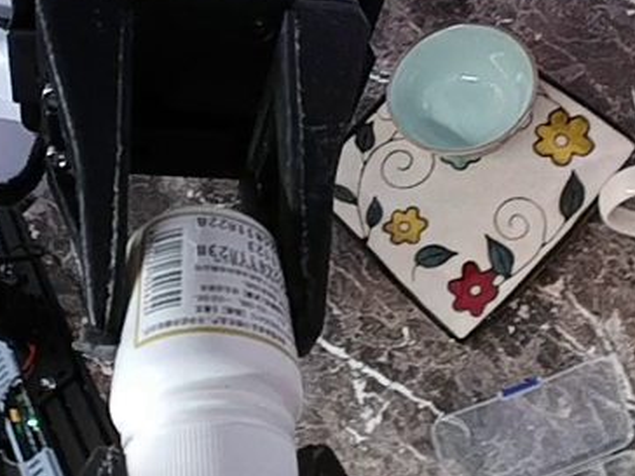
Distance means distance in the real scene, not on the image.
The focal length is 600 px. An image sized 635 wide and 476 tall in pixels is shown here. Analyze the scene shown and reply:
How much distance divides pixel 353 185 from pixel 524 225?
152 mm

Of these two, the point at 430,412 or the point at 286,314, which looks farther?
the point at 430,412

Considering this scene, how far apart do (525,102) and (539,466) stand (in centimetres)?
25.5

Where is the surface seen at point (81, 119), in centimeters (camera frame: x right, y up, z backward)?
(-4.6, 2.3, -10.8)

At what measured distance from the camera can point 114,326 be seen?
10.1cm

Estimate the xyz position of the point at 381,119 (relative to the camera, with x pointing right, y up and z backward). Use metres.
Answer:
(0.058, 0.104, -0.524)

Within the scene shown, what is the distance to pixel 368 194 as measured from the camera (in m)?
0.51

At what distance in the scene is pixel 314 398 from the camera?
1.525ft

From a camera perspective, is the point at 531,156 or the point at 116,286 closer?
the point at 116,286

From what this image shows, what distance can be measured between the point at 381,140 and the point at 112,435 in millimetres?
365

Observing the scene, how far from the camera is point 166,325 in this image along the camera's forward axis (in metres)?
0.09

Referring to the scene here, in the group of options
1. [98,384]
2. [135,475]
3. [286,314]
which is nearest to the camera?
[135,475]

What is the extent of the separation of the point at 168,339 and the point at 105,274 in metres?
0.02

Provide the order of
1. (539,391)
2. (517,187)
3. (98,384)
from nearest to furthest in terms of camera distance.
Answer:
1. (539,391)
2. (517,187)
3. (98,384)

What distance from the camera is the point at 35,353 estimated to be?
581mm

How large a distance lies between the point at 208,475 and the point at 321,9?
10.4 cm

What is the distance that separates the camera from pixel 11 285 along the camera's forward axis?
574 millimetres

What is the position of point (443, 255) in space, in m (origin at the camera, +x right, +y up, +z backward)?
(0.098, -0.014, -0.459)

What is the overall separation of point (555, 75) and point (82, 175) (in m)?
0.47

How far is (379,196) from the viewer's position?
1.647 feet

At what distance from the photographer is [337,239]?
1.686 feet

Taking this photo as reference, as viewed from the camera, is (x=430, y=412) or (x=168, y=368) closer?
(x=168, y=368)

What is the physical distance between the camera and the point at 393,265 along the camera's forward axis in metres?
0.47
